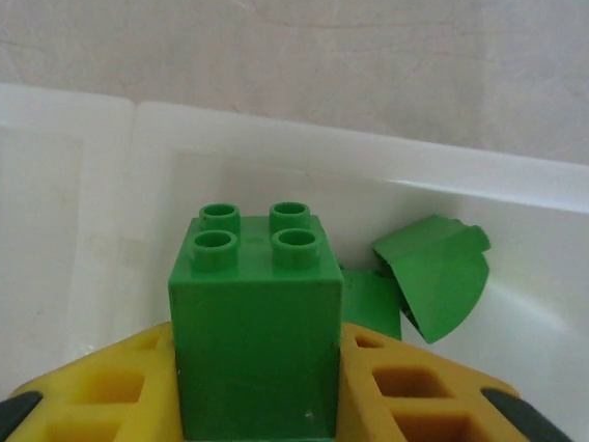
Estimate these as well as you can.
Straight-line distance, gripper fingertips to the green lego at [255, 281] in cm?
2.9

